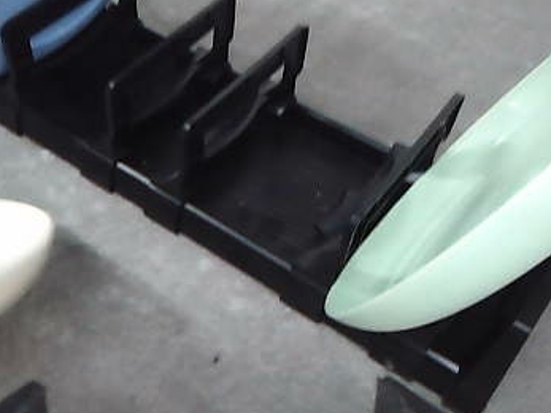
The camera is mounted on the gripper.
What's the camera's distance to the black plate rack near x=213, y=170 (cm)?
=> Approximately 40.3 cm
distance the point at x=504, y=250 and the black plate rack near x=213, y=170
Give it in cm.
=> Approximately 20.8 cm
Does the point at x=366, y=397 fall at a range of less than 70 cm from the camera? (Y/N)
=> Y
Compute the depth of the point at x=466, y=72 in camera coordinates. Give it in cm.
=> Approximately 49.7 cm
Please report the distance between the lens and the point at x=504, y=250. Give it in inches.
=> Approximately 8.9 in
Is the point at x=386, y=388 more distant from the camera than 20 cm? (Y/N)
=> N
